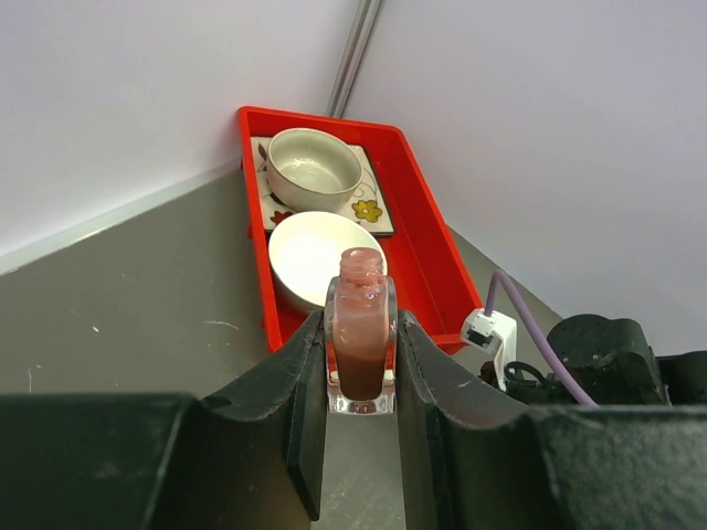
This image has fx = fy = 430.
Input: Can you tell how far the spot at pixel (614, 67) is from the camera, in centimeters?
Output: 56.7
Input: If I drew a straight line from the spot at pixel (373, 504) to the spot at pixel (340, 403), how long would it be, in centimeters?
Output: 40.1
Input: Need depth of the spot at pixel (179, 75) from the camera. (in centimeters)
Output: 54.6
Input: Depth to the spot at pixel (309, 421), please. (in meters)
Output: 0.093
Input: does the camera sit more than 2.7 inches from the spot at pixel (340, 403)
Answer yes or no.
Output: Yes.
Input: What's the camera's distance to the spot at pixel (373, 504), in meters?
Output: 0.462
